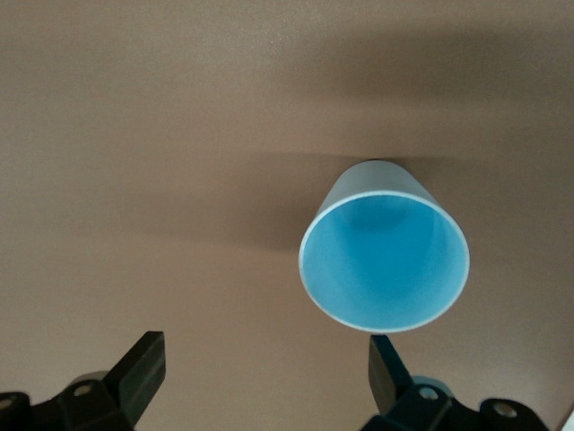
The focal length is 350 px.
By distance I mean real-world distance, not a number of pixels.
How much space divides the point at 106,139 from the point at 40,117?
0.169ft

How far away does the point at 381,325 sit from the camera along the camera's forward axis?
17.8 cm

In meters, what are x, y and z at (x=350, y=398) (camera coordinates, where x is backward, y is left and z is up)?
(-0.317, -0.055, -0.164)

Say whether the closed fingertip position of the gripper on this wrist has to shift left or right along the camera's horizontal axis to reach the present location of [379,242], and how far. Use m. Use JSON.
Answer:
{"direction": "right", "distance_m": 0.071}

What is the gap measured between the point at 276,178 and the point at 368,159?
0.062 meters

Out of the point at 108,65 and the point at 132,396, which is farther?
the point at 108,65

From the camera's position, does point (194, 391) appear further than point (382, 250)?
Yes

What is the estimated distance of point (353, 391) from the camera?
1.028ft

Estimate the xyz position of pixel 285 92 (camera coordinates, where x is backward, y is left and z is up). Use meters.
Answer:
(-0.213, 0.003, 0.078)

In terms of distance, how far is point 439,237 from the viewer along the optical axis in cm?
19.3

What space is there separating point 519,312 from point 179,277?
0.263m

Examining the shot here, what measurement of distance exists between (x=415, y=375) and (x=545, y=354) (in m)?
0.098

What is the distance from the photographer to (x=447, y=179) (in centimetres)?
21.9

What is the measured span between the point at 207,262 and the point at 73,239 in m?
0.120

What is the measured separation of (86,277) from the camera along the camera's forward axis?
31.0 centimetres

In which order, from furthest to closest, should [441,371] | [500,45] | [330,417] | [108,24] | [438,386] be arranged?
1. [330,417]
2. [441,371]
3. [108,24]
4. [500,45]
5. [438,386]

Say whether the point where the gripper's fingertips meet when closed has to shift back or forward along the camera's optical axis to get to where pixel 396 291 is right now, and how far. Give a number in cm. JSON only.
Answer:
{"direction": "forward", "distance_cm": 2.9}

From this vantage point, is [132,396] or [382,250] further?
[382,250]

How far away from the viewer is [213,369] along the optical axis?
1.090 feet

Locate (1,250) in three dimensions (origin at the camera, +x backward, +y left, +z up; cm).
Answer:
(-31.4, 26.3, -2.8)

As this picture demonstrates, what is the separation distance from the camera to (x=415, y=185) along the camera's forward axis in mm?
174

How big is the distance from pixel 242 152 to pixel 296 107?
0.047 metres

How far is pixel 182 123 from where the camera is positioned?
0.233 metres

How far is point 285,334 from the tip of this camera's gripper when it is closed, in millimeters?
138

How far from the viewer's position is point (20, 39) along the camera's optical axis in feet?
0.747

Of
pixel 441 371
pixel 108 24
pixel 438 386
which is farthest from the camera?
pixel 441 371

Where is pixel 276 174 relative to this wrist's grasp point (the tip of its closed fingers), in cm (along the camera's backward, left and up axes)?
(-7.3, -0.1, 9.3)
